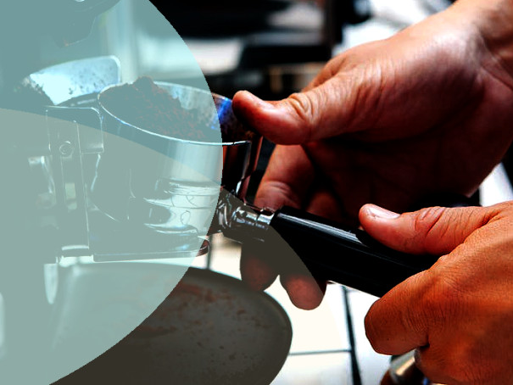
Depth to the black portafilter handle @ x=337, y=248, please. In metres, please. 0.576 m.
What does the black portafilter handle @ x=337, y=248 measure across in metres? 0.030 m.
